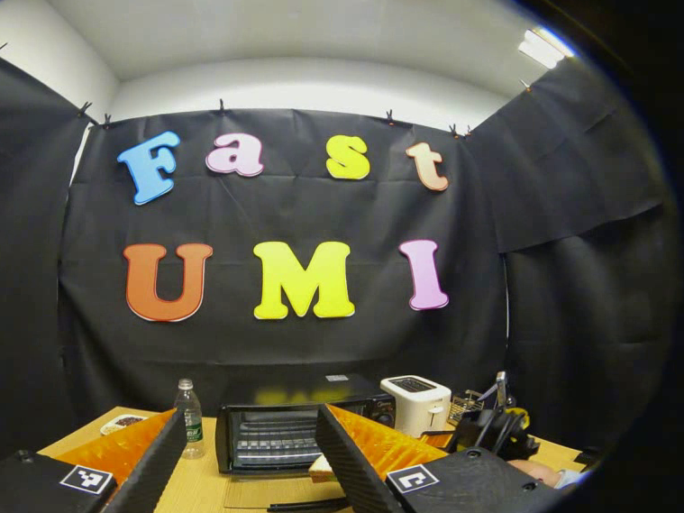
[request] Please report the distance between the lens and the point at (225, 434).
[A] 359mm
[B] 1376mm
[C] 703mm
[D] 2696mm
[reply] A
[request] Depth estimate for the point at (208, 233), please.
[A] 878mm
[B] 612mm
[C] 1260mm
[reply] A
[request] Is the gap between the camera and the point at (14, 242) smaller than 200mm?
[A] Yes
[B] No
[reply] B
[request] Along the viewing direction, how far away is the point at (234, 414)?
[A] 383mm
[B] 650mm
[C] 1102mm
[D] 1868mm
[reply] A
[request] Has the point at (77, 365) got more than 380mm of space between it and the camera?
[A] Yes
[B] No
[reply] A
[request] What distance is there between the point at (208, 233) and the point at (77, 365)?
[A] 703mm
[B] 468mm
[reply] A
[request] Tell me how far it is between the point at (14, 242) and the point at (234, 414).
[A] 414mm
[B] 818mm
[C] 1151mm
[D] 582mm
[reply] B
